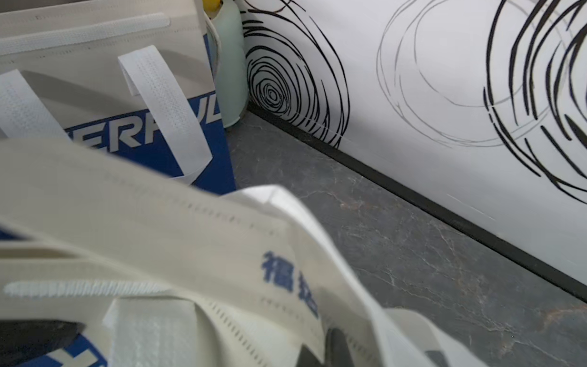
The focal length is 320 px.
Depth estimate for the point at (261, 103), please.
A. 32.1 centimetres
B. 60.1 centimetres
B
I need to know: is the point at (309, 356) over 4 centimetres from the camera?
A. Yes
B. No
A
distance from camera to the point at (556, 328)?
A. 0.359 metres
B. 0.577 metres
A
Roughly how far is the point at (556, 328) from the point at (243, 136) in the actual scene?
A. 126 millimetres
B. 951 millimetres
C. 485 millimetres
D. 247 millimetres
C
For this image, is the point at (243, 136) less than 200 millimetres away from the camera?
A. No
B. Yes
A
